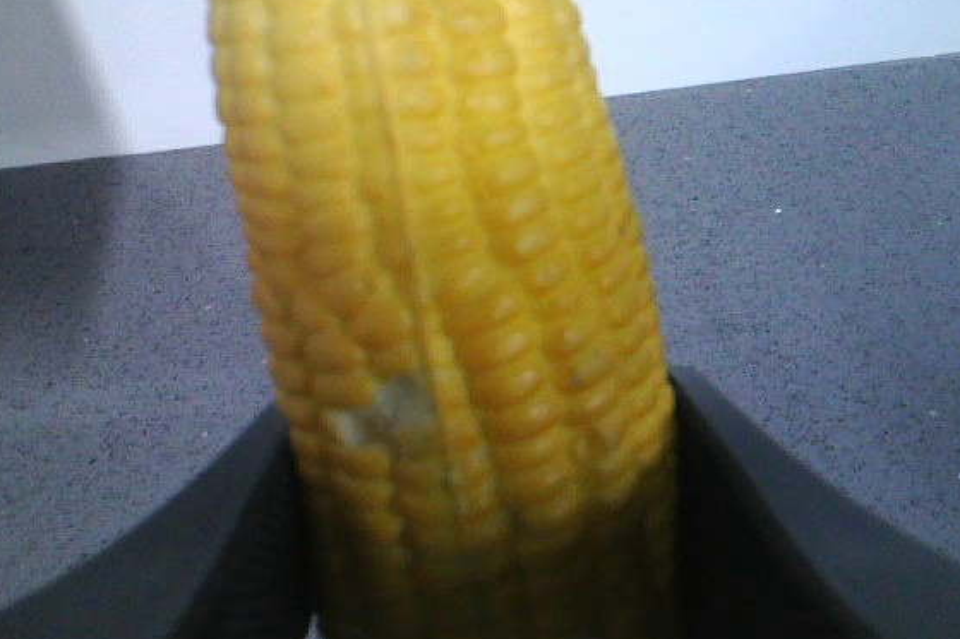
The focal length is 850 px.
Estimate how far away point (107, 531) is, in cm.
43.0
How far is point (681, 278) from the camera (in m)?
0.508
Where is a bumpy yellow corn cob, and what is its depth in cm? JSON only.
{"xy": [453, 292], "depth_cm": 8.7}
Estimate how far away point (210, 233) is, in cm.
56.0
